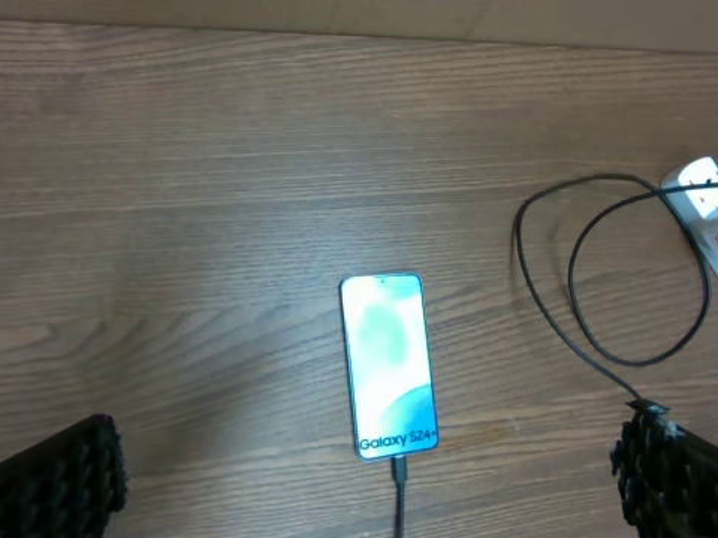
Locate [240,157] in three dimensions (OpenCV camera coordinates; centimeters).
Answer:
(-10.5, -9.9, 43.0)

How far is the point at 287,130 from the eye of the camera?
0.445 metres

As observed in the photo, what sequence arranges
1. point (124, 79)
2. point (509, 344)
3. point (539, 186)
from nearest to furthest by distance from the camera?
point (124, 79)
point (509, 344)
point (539, 186)

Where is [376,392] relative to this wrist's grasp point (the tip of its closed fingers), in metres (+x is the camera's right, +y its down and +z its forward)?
(0.016, 0.074, 0.329)

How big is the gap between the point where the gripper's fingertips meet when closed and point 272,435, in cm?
33.5

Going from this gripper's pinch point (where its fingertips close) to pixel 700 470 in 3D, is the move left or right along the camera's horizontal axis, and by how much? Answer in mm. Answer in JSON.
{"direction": "right", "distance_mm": 55}

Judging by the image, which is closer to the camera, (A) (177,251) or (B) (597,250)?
(A) (177,251)

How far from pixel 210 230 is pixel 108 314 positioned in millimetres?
105

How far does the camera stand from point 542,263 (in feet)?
1.622

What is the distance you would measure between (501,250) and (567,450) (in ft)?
0.675

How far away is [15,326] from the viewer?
14.46 inches

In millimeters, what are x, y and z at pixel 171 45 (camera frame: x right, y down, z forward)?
(-167, -199, 429)

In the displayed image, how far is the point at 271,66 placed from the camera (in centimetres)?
45.0

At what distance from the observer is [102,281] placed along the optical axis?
1.271 feet

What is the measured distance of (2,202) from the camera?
0.377 meters

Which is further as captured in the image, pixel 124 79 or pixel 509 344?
pixel 509 344

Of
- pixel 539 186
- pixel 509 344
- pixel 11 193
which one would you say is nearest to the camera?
pixel 11 193

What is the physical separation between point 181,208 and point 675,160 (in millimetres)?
541

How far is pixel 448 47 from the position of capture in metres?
0.502

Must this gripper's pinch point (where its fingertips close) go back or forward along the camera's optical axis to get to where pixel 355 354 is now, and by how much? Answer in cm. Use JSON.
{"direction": "forward", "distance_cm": 32.9}

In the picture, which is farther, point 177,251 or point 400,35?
point 400,35

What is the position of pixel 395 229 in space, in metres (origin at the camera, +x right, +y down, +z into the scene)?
(0.034, -0.037, 0.459)

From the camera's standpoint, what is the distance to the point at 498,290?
47.8 cm

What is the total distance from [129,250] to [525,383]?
0.379 m

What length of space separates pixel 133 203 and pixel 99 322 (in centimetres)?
10.0

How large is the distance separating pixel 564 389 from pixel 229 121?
0.409 m

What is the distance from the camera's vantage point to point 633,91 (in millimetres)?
558
